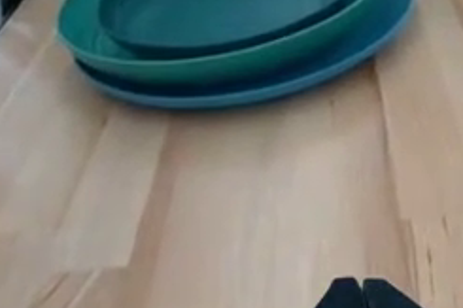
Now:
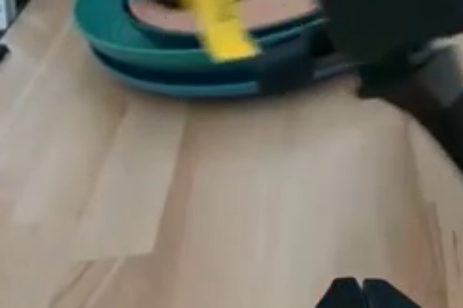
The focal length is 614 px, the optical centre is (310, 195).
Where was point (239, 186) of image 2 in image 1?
[217, 198]
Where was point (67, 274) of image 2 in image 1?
[42, 287]
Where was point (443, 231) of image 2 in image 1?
[418, 245]
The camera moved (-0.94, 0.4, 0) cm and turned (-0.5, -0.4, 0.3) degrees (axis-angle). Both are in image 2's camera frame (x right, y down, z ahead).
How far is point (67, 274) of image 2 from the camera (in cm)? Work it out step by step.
Same point in image 1: (42, 287)
Lens distortion: small
Corrected for the turn = (42, 287) rotated by (0.5, 0.4, -0.3) degrees = (48, 283)
Shift in x = 48 - 67 = -19 px
Pixels from centre = 48 - 310 = -262 px
Depth = (focal length · move right - pixels from centre · move ahead) / shift = (614 · (-0.94) - (-262) · 0) / (-19) = (-577.16 - 0) / (-19) = -577.16 / (-19) = 30.4 cm
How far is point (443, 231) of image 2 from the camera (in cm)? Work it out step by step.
Same point in image 1: (418, 245)
Lens distortion: small
Corrected for the turn = (418, 245) rotated by (0.5, 0.4, -0.3) degrees = (423, 239)
Shift in x = 423 - 443 = -20 px
Pixels from centre = 423 - 310 = 113 px
Depth = (focal length · move right - pixels from centre · move ahead) / shift = (614 · (-0.94) - 113 · 0) / (-20) = (-577.16 - 0) / (-20) = -577.16 / (-20) = 28.9 cm
